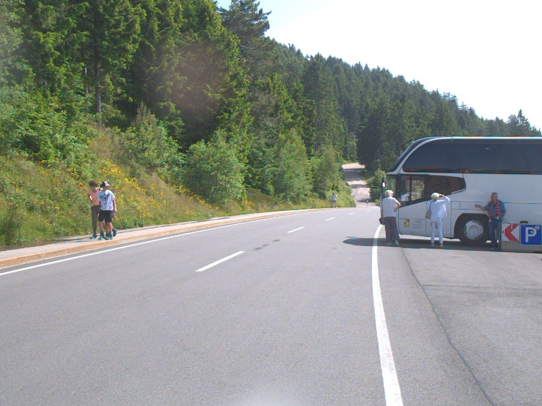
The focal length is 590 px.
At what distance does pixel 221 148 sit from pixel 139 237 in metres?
20.6

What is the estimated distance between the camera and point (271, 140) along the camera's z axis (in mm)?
61752

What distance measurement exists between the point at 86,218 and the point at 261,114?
38851mm

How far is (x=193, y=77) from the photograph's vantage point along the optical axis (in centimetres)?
4578

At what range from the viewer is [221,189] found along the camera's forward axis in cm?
3803

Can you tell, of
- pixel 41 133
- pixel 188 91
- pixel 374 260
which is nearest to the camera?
pixel 374 260

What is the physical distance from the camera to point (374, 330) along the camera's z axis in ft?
22.1

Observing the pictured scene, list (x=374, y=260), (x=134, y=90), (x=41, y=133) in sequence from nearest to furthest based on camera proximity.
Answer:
(x=374, y=260) < (x=41, y=133) < (x=134, y=90)

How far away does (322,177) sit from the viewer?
3067 inches

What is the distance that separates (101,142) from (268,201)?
2246cm

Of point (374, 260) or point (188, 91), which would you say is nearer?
point (374, 260)

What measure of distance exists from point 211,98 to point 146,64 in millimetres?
5189

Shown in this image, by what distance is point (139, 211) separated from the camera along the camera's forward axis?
25.2 m

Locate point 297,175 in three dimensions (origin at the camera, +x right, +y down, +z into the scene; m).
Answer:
(2.77, -2.72, 61.43)

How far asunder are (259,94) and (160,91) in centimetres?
2639

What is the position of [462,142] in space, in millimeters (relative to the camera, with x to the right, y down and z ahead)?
(6147, -1856, 18907)

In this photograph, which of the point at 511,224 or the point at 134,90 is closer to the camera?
the point at 511,224

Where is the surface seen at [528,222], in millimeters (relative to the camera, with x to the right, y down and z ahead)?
(7628, 550, 17430)

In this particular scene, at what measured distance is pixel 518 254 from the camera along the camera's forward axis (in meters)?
16.2

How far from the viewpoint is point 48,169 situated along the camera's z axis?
2287 cm

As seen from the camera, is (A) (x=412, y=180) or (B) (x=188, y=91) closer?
(A) (x=412, y=180)

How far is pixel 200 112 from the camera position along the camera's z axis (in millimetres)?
46316

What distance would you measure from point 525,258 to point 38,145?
17473 millimetres
